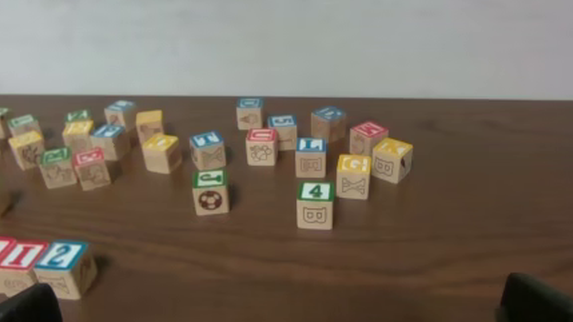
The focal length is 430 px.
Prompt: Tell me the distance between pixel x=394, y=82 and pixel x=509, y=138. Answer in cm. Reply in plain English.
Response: About 16.7 cm apart.

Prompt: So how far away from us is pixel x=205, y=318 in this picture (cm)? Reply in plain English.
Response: I'd estimate 29.8 cm.

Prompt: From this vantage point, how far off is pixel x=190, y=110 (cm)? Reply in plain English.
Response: 59.9 cm or so.

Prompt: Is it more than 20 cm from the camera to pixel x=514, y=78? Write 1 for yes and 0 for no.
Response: 1

